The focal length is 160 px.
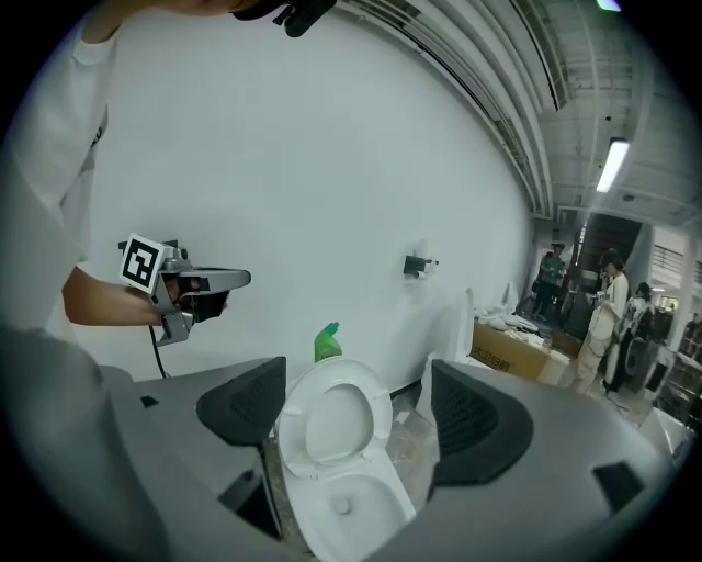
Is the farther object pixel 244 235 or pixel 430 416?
pixel 430 416

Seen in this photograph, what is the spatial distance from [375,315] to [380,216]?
1.621 feet

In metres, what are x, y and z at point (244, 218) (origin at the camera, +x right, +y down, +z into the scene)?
(-0.368, -0.203, 0.481)

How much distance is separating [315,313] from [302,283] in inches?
5.69

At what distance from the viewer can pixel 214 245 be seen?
0.452m

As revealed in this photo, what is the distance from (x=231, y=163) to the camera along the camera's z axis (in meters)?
0.411

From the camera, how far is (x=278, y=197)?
1.698 feet

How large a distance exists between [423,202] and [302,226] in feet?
2.233

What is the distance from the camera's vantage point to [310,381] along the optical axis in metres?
0.393

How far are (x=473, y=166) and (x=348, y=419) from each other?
1.807 meters

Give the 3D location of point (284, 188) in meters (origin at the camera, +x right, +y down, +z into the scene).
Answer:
(-0.245, -0.322, 0.520)

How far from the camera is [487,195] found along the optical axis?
1.231m

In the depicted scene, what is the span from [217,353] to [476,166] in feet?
6.868

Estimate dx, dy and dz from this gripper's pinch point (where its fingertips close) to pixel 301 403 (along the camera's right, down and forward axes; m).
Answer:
(-0.132, 0.273, 0.260)

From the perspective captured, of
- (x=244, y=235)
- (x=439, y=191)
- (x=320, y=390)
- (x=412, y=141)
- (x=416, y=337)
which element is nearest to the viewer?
(x=320, y=390)

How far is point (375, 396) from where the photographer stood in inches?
18.90

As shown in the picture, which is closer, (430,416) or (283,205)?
(283,205)

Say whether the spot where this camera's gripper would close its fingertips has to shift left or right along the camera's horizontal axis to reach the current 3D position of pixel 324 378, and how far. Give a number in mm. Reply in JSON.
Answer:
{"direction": "left", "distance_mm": 73}

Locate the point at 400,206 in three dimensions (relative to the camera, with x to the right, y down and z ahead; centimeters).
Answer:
(23.5, -36.3, 77.6)

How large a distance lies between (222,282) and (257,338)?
1.578 ft

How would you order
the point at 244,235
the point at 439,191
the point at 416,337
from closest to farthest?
the point at 244,235 → the point at 439,191 → the point at 416,337

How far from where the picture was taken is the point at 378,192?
2.297 feet

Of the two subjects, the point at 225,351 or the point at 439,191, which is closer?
the point at 225,351

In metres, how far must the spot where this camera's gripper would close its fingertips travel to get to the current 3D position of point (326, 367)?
0.365

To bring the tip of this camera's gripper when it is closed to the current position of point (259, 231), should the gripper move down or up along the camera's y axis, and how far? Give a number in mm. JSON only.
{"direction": "up", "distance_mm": 220}

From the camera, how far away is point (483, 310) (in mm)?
1367

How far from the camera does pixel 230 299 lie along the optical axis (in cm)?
51.3
